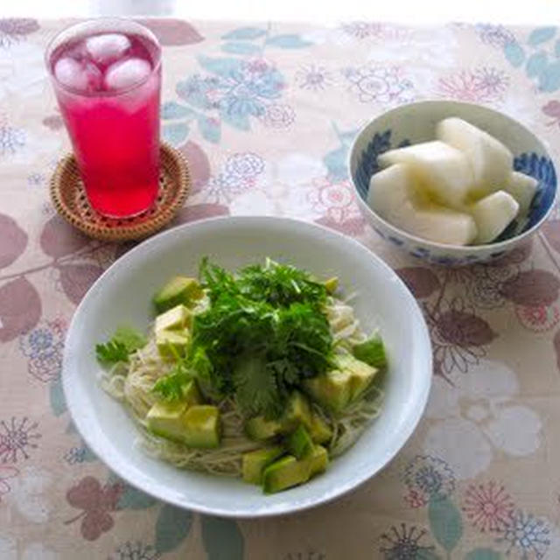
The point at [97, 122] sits 32 in from the camera.
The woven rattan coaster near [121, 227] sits 33 in from the camera.
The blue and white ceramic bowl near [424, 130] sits 35 in from the camera.
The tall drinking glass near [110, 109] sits 31 in from the camera.
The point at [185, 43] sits 39 in from the camera.
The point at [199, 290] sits 31 in from the camera.
